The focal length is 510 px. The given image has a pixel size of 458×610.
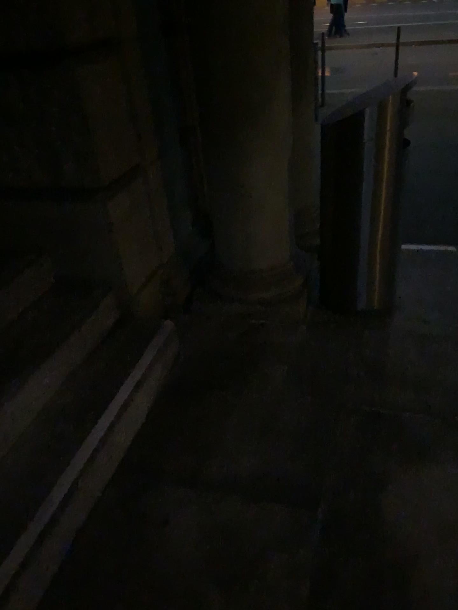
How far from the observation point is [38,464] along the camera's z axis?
1665 millimetres

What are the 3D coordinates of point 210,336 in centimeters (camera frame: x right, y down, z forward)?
(-9, 18, 245)

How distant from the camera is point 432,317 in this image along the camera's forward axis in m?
2.39

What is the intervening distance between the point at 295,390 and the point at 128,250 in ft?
3.17

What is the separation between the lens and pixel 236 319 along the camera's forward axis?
2.55 metres

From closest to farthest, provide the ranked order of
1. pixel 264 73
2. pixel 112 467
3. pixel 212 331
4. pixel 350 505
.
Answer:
pixel 350 505
pixel 112 467
pixel 264 73
pixel 212 331

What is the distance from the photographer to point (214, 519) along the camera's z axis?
5.25ft

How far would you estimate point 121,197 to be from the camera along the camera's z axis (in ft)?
7.32

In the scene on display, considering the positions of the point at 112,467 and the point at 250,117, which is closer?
the point at 112,467

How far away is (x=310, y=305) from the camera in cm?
256

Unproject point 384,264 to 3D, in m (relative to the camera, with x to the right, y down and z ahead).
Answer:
(0.72, -0.16, 2.33)

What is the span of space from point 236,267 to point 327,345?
58 centimetres

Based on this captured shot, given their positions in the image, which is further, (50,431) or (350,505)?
(50,431)

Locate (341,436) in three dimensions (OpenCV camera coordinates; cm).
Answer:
(41, 50, 184)

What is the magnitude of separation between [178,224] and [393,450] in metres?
1.55

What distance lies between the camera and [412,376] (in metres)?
2.06

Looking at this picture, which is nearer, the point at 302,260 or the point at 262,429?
the point at 262,429

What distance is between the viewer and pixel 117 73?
6.86 feet

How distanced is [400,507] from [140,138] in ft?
5.93

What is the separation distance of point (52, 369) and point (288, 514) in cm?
100

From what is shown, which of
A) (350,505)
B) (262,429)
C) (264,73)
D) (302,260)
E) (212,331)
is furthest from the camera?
(302,260)

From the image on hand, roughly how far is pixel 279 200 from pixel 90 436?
1304 millimetres

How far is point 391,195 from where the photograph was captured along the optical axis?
2131 millimetres
